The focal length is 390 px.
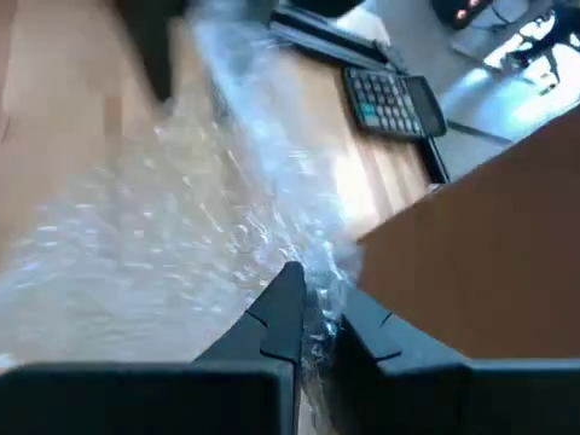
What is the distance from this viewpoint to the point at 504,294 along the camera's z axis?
215 mm

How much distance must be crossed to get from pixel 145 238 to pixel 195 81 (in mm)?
170

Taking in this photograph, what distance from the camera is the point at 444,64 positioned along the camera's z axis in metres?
2.581

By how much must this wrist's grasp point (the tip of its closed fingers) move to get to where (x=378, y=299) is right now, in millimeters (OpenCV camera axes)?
(56, 39, 171)

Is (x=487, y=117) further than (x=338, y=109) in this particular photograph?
Yes

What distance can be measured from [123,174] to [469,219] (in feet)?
0.808

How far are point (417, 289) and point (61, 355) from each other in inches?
8.95

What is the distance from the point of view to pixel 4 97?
274mm

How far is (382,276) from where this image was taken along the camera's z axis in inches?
11.08

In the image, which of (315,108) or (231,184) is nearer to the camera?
(231,184)

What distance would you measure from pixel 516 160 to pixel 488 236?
0.147ft

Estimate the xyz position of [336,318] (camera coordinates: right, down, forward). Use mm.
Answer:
(9, 19, 75)

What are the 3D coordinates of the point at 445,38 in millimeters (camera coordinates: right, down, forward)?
(1088, -1259, 2768)

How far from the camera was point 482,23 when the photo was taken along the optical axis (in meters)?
2.958

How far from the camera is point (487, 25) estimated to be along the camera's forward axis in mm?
2953

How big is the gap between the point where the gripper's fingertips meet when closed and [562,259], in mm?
154

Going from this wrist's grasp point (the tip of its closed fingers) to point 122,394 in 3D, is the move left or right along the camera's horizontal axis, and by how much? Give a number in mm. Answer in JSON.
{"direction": "left", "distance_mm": 22}

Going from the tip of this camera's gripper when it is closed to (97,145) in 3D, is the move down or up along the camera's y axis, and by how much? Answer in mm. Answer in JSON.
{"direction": "up", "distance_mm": 74}

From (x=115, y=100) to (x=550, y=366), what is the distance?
34.8cm

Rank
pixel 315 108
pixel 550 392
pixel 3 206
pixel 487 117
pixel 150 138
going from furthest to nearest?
pixel 487 117
pixel 315 108
pixel 150 138
pixel 3 206
pixel 550 392

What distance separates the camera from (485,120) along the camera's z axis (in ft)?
8.404

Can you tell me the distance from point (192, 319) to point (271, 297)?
22.3cm

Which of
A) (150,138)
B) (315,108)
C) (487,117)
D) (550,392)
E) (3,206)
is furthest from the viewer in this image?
(487,117)

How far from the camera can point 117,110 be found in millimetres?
318

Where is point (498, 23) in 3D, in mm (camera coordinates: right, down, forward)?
(1530, -1426, 2904)

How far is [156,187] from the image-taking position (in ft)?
1.017
